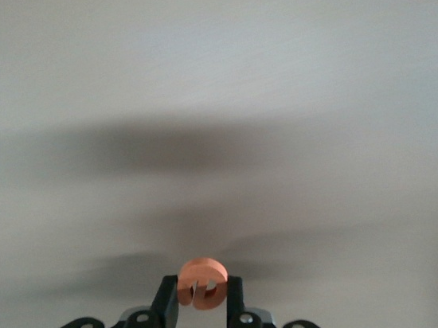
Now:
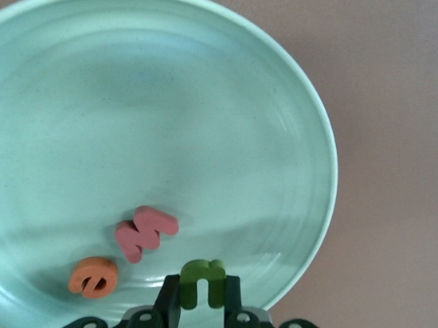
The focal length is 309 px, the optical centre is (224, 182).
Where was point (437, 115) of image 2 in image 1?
out of view
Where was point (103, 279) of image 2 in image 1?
out of view
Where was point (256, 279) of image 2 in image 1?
out of view
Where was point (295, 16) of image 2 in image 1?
out of view
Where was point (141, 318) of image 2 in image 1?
on the gripper
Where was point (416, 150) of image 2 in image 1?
out of view
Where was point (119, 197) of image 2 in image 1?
out of view
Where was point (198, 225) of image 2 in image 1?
out of view
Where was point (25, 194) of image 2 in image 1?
out of view
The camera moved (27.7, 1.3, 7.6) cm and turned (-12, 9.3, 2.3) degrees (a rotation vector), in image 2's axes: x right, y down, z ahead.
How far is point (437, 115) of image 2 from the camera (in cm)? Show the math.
In image 1: out of view, so can't triangulate
Depth by eye ≈ 19.1 cm
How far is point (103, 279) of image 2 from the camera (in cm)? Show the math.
In image 1: out of view, so can't triangulate
Depth by eye ≈ 18.3 cm
